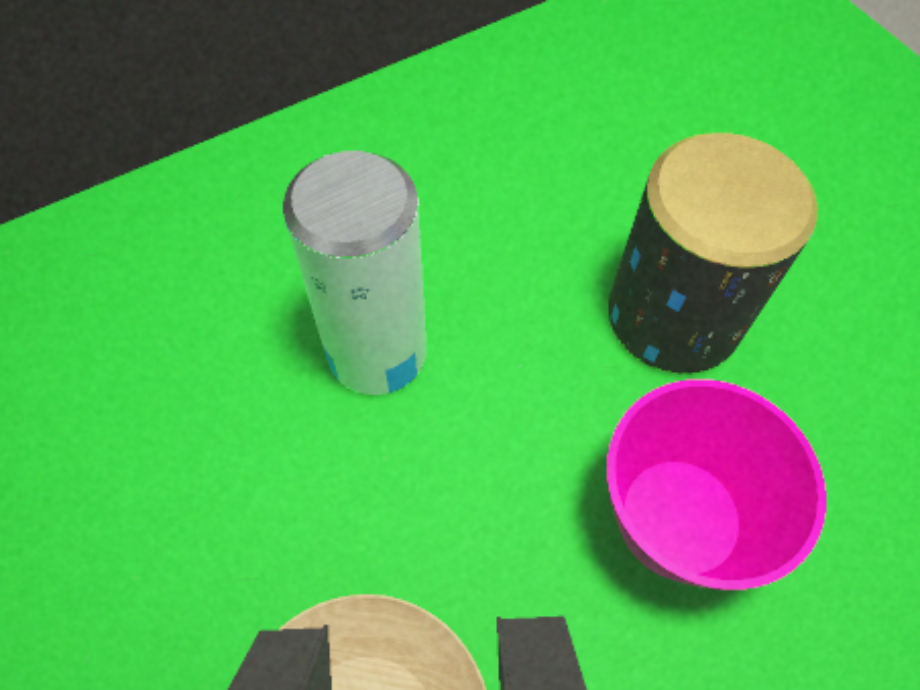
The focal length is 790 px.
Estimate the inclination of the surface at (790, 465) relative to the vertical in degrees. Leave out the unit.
13
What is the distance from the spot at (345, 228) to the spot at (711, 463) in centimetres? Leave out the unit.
21.1
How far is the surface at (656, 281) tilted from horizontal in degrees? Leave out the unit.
90
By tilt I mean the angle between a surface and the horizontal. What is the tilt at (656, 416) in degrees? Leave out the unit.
77
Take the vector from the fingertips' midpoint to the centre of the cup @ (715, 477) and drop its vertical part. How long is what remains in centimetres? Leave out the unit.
14.6
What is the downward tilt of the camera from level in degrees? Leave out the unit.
62
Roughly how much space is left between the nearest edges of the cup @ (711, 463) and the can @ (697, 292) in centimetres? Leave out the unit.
3.2
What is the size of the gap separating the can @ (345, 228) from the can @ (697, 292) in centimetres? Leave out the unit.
10.1
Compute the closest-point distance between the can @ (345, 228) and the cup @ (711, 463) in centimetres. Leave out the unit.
10.3
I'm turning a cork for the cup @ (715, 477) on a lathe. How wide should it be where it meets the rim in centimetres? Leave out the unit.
8.3
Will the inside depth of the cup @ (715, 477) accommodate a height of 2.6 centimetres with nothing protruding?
Yes
